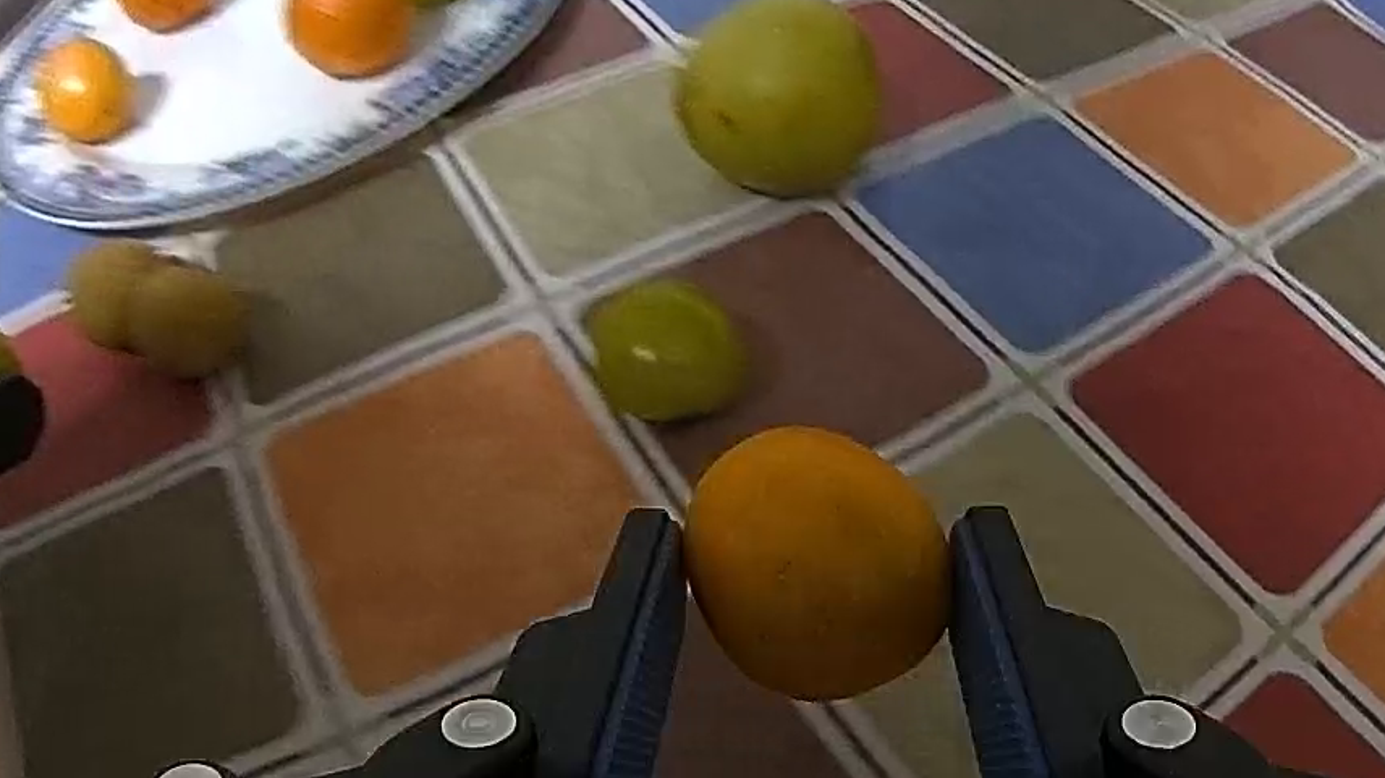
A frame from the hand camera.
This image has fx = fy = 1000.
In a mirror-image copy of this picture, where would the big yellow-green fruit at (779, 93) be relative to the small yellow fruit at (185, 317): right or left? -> left
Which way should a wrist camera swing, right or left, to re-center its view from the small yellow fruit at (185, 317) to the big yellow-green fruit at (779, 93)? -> right
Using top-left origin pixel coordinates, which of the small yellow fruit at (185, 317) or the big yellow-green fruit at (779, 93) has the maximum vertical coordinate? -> the small yellow fruit
